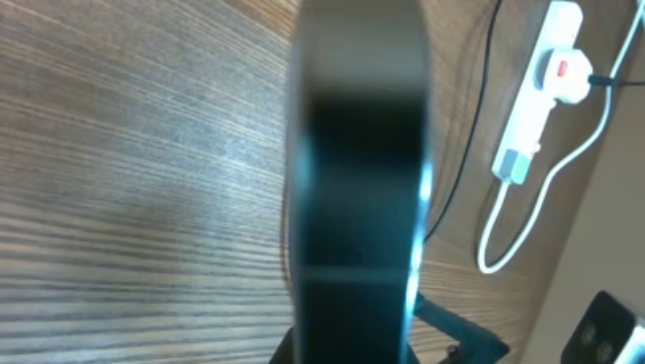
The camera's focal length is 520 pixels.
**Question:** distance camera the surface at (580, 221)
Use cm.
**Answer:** 88.4 cm.

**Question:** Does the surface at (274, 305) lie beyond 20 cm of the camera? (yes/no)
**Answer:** Yes.

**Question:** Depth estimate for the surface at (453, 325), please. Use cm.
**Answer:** 26.4 cm.

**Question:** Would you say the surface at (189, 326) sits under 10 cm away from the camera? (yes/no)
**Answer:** No.

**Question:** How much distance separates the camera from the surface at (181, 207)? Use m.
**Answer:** 0.278 m.

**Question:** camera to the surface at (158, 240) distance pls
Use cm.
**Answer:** 27.4 cm.

